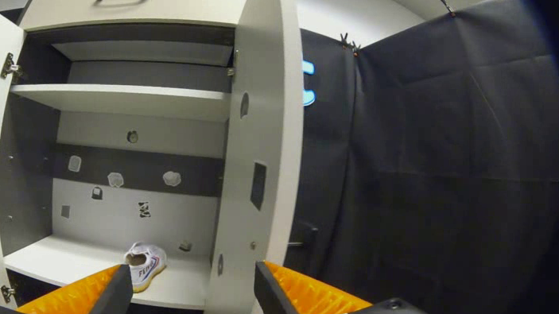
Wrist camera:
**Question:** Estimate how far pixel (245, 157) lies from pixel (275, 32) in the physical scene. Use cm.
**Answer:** ~15.4 cm

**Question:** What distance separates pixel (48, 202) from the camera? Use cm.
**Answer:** ~50.3 cm

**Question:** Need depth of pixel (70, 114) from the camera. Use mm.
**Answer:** ~555 mm

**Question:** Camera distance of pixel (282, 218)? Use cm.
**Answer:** ~17.7 cm

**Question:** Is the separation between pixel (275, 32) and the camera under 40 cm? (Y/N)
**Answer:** Y

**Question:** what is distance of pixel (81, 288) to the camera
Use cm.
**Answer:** ~8.0 cm

